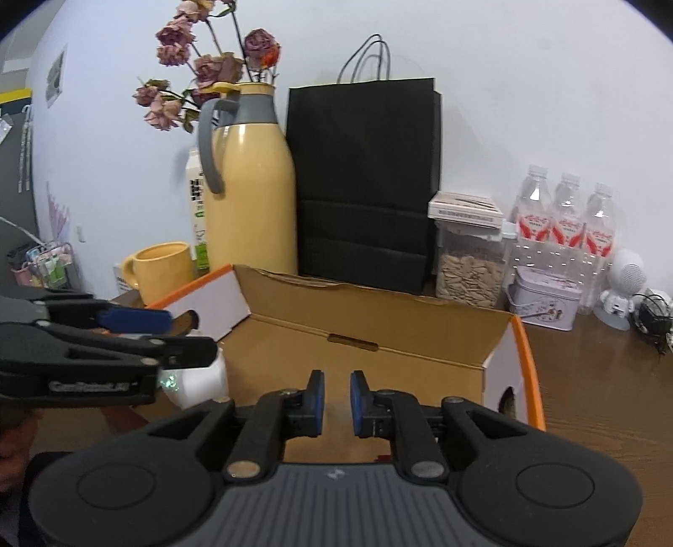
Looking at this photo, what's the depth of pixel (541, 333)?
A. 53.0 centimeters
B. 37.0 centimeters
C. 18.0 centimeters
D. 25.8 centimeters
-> B
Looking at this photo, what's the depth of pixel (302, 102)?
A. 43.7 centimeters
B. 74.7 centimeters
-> A
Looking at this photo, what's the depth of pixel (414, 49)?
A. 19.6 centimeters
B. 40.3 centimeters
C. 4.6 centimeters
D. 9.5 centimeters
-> B
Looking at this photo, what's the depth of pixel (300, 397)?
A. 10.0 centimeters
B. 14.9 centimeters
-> A
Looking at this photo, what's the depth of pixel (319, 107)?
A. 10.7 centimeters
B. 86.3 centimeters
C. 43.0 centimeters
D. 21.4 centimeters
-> C
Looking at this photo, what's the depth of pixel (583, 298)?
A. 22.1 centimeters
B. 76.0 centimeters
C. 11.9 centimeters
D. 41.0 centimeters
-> D
